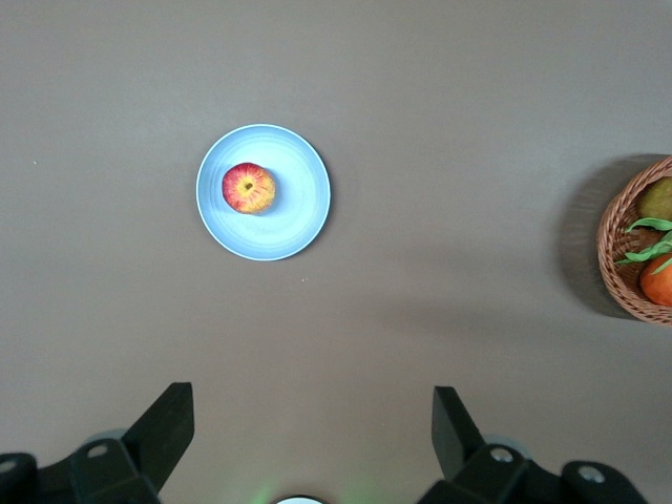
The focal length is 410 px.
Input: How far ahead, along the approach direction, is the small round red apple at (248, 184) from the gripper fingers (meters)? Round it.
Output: ~0.41 meters.
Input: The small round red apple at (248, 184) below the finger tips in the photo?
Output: No.
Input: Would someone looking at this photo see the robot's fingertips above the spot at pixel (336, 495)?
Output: Yes.
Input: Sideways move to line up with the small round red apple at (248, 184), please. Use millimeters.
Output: Left: 116 millimeters.
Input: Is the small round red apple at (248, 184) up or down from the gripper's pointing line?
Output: Up.
